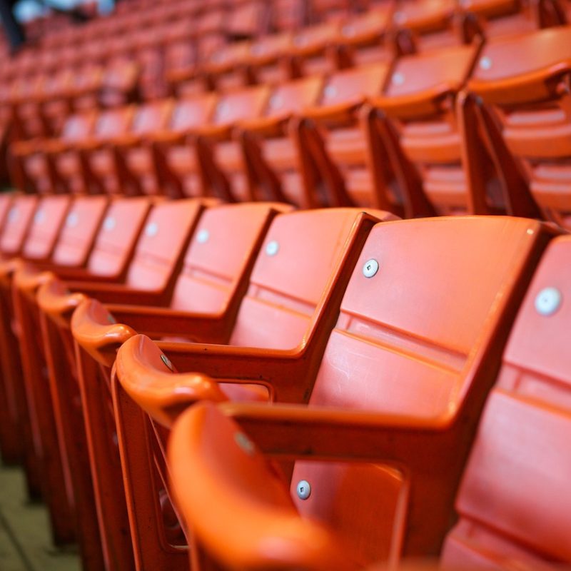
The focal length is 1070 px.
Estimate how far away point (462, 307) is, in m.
1.750
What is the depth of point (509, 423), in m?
1.632
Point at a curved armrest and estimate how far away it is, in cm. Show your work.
Position in the image: (337, 432)
Edges: (222, 410), (440, 436)
Apparent size = √((440 - 222)² + (436 - 410)²) = 220 px
Physical size ≈ 32.4 cm
Depth = focal length · physical size / apparent size = 1070 · 32.4 / 220 = 157.6 cm
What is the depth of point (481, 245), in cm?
175.7
